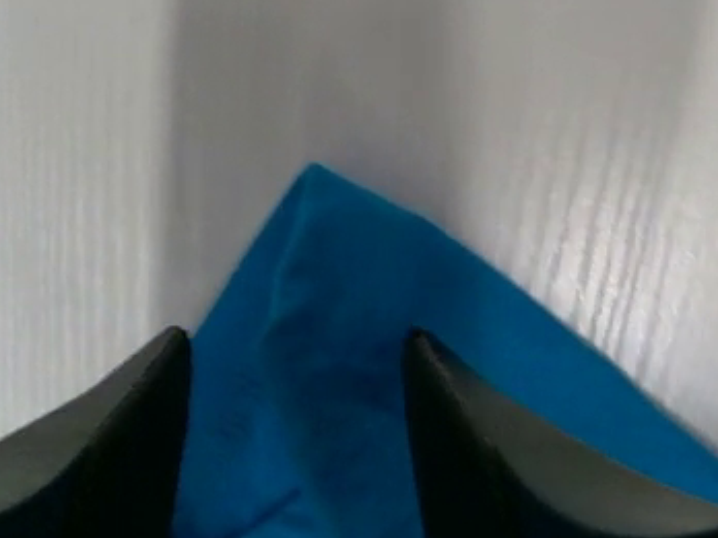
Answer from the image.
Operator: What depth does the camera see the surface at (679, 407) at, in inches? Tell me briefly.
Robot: From the lens, the surface at (679, 407) is about 6.3 inches away.
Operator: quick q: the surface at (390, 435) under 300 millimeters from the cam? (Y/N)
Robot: Y
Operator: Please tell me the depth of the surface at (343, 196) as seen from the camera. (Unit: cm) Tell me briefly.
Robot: The z-distance from the camera to the surface at (343, 196) is 14.8 centimeters.
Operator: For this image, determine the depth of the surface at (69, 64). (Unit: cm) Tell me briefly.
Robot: Along the camera's viewing axis, the surface at (69, 64) is 15.0 centimeters out.
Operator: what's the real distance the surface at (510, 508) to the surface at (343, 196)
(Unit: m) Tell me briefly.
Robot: The distance separating the surface at (510, 508) and the surface at (343, 196) is roughly 0.081 meters.
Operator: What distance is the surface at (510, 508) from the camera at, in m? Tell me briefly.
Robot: The surface at (510, 508) has a depth from the camera of 0.079 meters.
